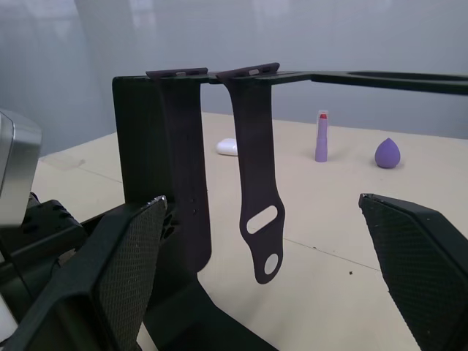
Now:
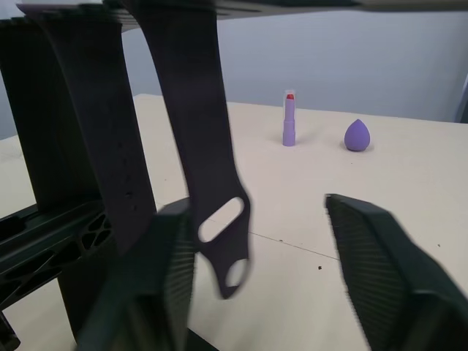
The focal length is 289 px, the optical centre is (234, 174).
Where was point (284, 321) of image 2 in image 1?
[317, 317]
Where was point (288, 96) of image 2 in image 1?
[321, 116]
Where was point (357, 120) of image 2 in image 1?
[388, 138]
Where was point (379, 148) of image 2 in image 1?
[408, 164]
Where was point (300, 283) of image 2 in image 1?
[332, 286]
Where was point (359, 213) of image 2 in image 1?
on the gripper
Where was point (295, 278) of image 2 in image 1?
[326, 282]
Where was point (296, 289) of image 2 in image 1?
[328, 291]
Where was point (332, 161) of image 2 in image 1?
[362, 178]
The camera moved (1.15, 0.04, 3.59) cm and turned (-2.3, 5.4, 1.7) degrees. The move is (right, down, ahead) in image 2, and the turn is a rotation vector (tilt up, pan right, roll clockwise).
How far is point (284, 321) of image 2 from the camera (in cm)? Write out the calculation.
Same point in image 1: (317, 317)
Lens distortion: small
With the camera's turn undone = (317, 317) rotated by (2.3, -5.4, -1.7) degrees = (291, 298)
Disparity in y = 298 - 321 = -23 px
Pixels from centre = 298 - 174 = 124 px
Depth = (focal length · move down - pixels from centre · move ahead) / disparity = (289 · 0.04 - 124 · 3.59) / (-23) = (11.56 - 445.16) / (-23) = -433.6 / (-23) = 18.9 cm
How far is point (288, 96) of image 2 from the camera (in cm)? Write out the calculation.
Same point in image 1: (321, 116)
Lens distortion: small
With the camera's turn undone = (321, 116) rotated by (2.3, -5.4, -1.7) degrees = (291, 103)
Disparity in y = 103 - 96 = 7 px, too small to triangulate
Depth by eye ≈ 40.8 cm
